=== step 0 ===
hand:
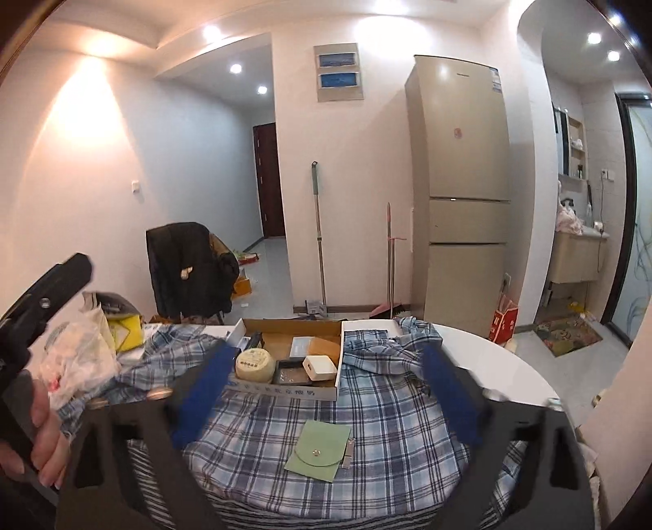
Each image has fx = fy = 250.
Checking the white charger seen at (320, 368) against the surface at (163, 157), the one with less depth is the white charger seen at (320, 368).
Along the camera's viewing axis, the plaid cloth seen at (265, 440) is 31 centimetres out.
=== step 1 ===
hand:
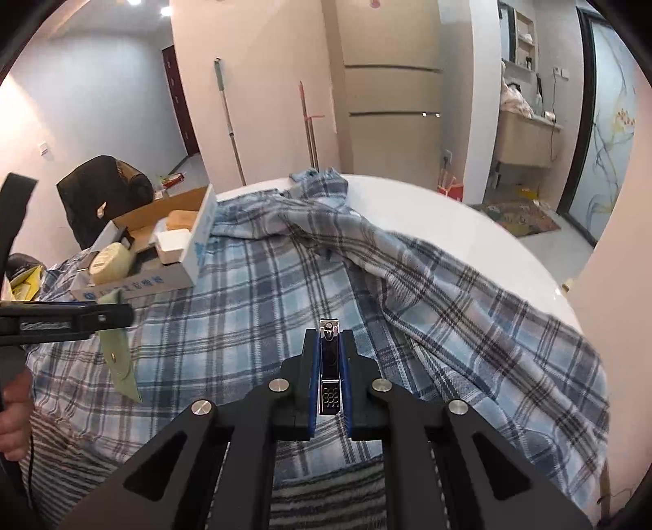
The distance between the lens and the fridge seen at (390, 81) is 90 centimetres.
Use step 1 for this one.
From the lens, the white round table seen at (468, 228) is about 29 centimetres away.
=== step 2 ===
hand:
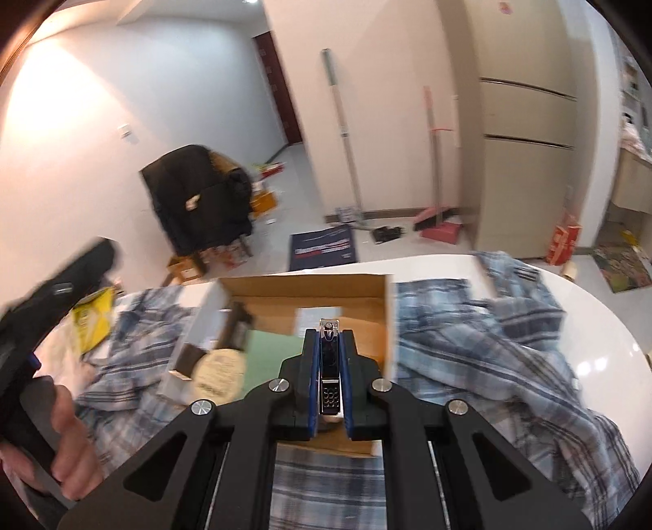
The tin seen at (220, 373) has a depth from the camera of 21 centimetres.
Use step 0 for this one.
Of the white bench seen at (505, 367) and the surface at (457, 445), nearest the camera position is the surface at (457, 445).
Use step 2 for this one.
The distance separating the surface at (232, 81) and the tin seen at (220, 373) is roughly 355 centimetres.
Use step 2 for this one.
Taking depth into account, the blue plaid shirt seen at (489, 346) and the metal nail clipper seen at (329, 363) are 17 centimetres apart.
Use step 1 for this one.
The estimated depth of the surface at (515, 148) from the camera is 121 centimetres.
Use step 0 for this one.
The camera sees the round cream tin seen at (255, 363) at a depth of 40 centimetres.
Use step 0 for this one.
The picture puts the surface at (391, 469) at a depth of 25 centimetres.
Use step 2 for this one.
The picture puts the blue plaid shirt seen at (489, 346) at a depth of 19 centimetres.
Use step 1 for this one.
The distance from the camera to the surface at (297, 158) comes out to 158 centimetres.
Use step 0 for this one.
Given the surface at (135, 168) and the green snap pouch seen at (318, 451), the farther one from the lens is the surface at (135, 168).
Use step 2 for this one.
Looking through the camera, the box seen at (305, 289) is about 30 centimetres away.
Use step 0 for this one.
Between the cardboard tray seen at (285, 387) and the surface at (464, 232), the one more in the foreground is the cardboard tray seen at (285, 387).
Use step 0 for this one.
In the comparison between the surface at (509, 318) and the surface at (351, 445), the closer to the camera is the surface at (351, 445).
